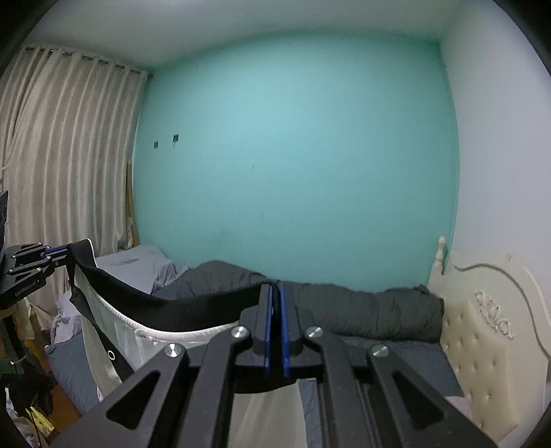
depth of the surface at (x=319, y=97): 48.5 in
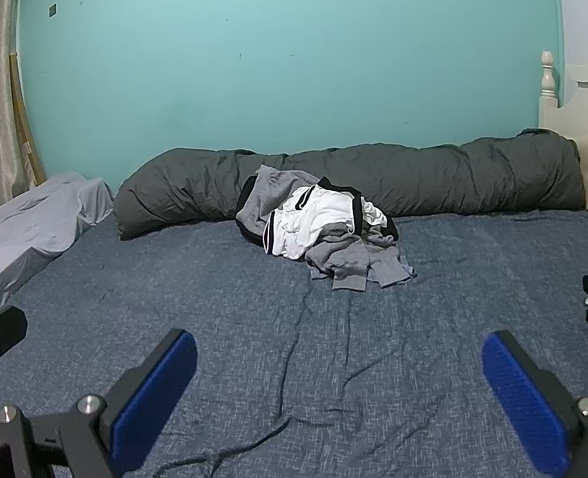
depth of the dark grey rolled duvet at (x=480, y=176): 39.1 in
